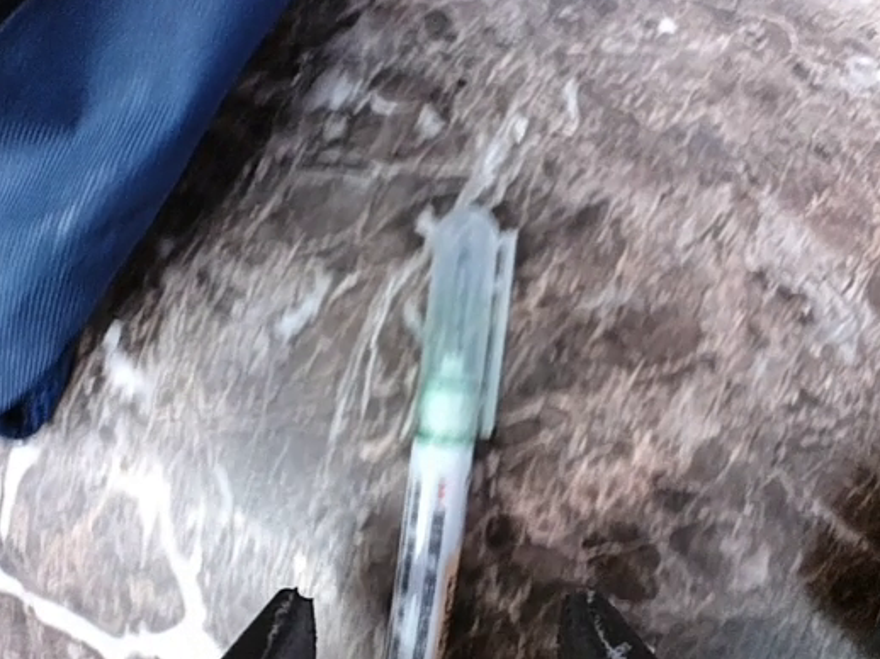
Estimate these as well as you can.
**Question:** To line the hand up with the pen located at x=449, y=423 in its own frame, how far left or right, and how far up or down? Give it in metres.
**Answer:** right 0.002 m; up 0.024 m

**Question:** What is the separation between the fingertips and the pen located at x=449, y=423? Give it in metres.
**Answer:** approx. 0.036 m

